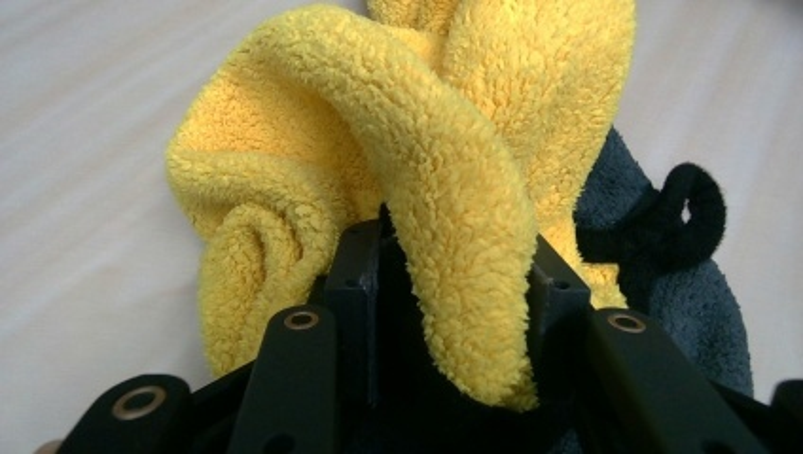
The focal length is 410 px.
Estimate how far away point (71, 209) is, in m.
0.12
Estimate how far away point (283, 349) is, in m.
0.06
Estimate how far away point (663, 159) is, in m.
0.16
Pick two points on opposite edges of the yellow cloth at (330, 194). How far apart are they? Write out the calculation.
True size: about 9.9 cm
Edge pixels: (173, 188), (573, 205)
Size in the image = sqrt((573 - 173)^2 + (205 - 188)^2) = 400 px
